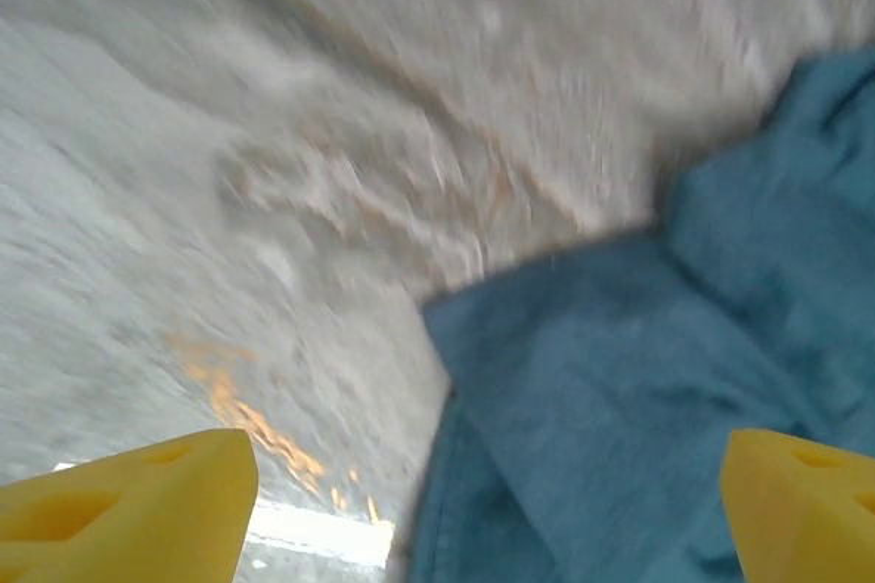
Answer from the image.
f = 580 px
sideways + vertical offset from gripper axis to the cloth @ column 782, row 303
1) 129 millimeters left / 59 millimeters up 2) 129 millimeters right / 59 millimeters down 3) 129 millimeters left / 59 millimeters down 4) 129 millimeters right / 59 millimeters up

2)

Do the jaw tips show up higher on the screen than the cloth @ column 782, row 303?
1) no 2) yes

1)

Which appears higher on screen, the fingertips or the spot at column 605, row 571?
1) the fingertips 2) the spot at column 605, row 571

1)

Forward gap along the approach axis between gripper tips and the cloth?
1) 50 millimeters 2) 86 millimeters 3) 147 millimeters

3)

